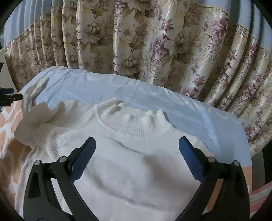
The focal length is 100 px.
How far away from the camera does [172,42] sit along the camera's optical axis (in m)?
0.344

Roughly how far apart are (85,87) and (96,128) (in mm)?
166

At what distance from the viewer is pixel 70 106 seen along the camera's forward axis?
0.767 feet

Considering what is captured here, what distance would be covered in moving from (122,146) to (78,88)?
0.238 m

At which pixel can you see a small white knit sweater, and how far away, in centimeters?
(136, 166), 16.9 centimeters

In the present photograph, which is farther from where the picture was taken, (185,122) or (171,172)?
(185,122)

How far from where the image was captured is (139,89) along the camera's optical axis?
0.330 meters

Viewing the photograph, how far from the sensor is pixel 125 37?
1.391ft

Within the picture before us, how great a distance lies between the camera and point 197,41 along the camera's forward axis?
13.77 inches

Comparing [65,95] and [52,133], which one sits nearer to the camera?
[52,133]

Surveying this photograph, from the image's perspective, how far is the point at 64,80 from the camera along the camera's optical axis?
1.060 ft

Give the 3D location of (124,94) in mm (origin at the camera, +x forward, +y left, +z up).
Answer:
(305, 35, 42)

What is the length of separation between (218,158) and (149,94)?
10.99 inches

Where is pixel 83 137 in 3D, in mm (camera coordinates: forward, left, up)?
(192, 109, -60)

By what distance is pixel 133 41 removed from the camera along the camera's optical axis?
45.6 cm

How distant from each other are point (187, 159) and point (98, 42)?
64.5 centimetres

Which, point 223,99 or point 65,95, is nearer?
point 65,95

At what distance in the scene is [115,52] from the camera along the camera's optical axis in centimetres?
48.3
